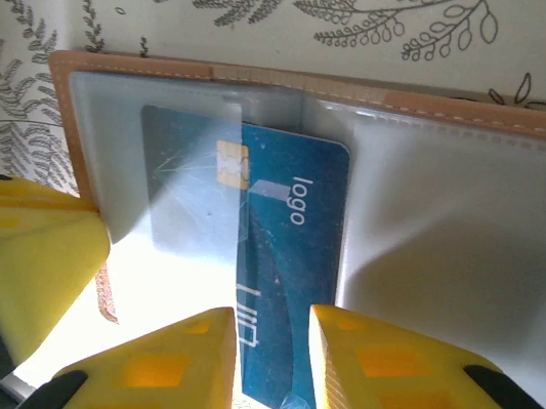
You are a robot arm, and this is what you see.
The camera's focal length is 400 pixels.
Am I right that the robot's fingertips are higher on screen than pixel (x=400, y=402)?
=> Yep.
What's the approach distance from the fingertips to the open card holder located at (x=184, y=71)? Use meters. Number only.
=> 0.03
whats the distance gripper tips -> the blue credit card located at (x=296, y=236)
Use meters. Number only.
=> 0.02
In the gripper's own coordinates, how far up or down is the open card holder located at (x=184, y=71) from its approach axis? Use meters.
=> 0.05 up
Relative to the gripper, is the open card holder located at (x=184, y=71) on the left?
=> Yep.
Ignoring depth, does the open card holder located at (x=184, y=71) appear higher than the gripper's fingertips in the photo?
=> Yep.
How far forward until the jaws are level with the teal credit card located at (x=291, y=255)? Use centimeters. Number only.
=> 1
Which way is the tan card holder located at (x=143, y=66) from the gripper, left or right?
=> left
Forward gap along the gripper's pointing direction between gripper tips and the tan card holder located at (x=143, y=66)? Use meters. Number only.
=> 0.04
